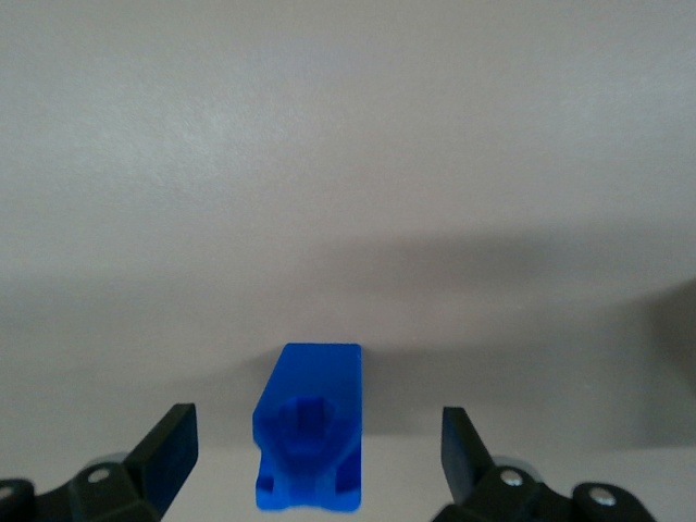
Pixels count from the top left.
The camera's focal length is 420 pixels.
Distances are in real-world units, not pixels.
1. Can you measure the spot at pixel [629, 124] to the spot at pixel [150, 456]?
26.8 centimeters
2. Identify whichever of the spot at pixel [150, 456] and the spot at pixel [629, 124] lies farther from the camera.
the spot at pixel [629, 124]
3. what depth is the spot at pixel [309, 156] at
23.1 centimeters
4. Camera-to-spot at pixel [64, 45] range?
22.3 centimeters
5. What's the as-the-crow-flies distance from the spot at pixel [37, 69] to the spot at pixel [476, 176]?
24.6 centimeters
6. Range to the spot at pixel [199, 111]?
22.8 centimeters
7. distance camera the spot at pixel [476, 176]
23.3 centimeters
